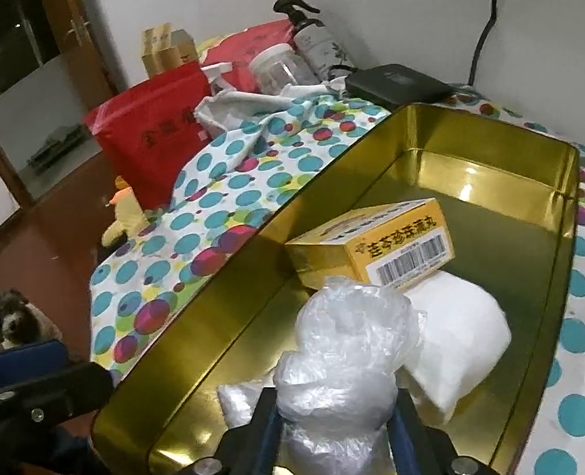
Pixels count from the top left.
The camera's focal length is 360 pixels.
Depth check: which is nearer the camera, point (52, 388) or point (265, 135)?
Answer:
Point (52, 388).
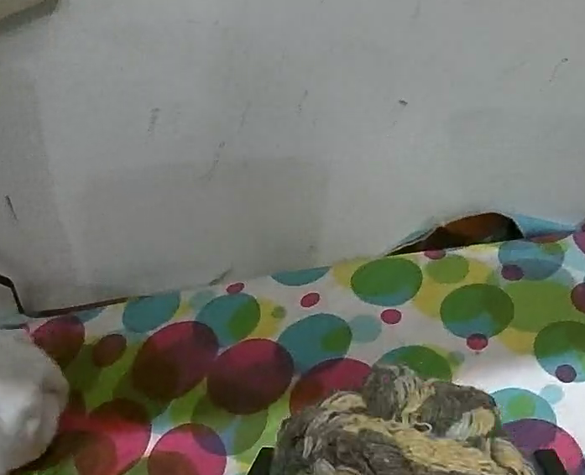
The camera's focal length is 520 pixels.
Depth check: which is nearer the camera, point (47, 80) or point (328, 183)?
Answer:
Point (47, 80).
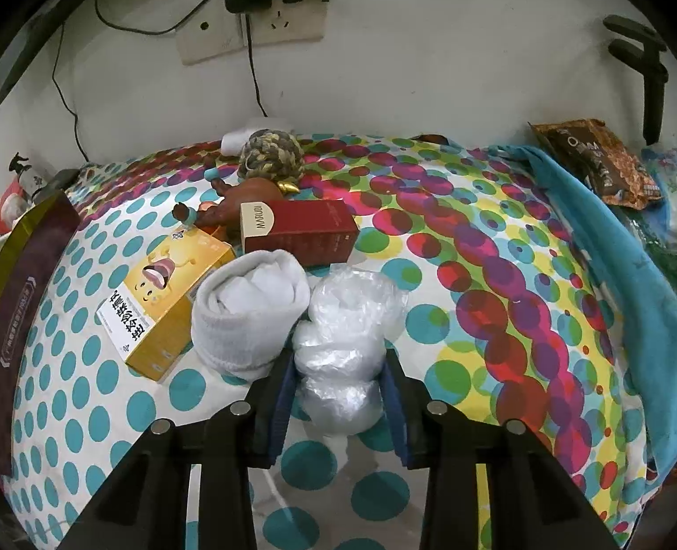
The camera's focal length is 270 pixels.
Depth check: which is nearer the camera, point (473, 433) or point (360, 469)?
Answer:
Point (473, 433).
